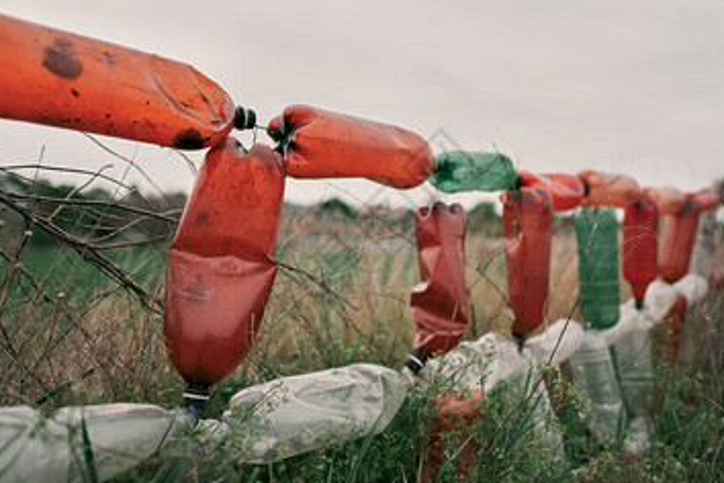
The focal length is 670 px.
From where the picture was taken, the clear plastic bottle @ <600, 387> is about 142.2 centimeters away.
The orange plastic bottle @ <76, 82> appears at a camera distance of 76.0 centimeters.
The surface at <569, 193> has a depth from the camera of 140.1 centimeters.
